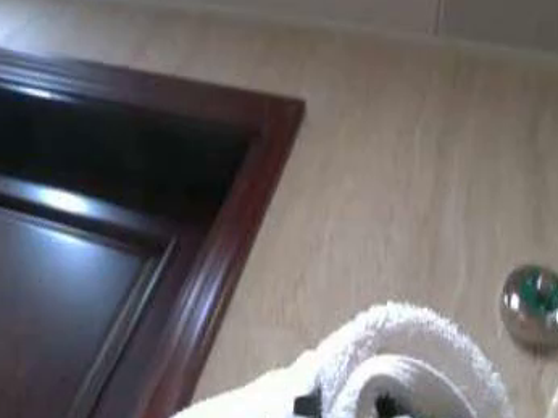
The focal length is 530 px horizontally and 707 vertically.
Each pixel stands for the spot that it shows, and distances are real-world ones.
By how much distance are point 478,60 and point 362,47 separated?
0.23 m

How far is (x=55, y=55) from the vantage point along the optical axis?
109.6 centimetres

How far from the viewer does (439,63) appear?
39.55 inches

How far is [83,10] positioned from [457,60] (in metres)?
0.84

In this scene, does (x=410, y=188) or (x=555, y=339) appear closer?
(x=555, y=339)

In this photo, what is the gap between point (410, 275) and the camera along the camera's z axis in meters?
0.72

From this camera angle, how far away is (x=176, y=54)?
1113 mm

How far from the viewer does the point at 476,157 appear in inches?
33.36

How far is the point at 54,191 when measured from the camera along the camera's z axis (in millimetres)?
1048

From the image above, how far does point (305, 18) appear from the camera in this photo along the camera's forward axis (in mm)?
1113

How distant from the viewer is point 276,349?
0.67 m

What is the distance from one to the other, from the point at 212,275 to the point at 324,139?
29.0 centimetres

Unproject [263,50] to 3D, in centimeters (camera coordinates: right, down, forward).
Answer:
(-2.9, -24.2, 108.8)

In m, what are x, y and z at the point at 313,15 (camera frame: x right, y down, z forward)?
(0.074, -0.302, 1.100)

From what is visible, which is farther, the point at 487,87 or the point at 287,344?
the point at 487,87

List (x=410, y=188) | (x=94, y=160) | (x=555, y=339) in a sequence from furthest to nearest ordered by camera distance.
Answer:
(x=94, y=160) > (x=410, y=188) > (x=555, y=339)

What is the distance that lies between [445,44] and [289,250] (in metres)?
0.50
